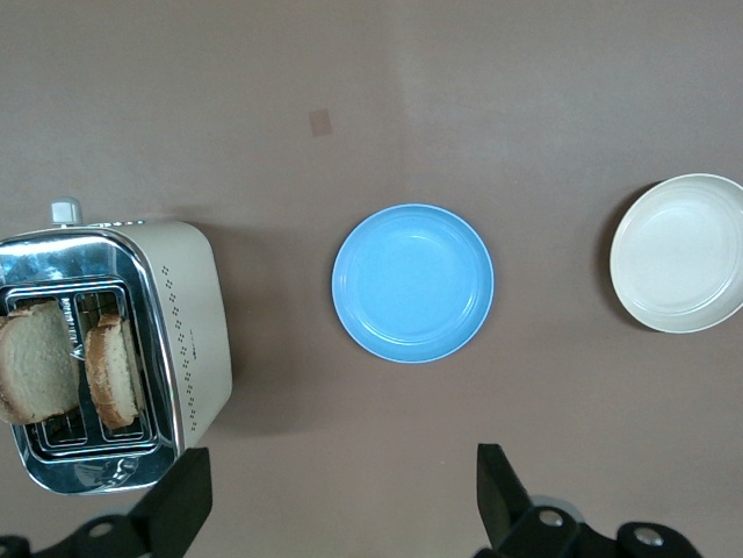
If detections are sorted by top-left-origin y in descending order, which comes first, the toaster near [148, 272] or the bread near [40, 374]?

the bread

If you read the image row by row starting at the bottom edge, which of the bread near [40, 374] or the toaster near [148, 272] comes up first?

the bread

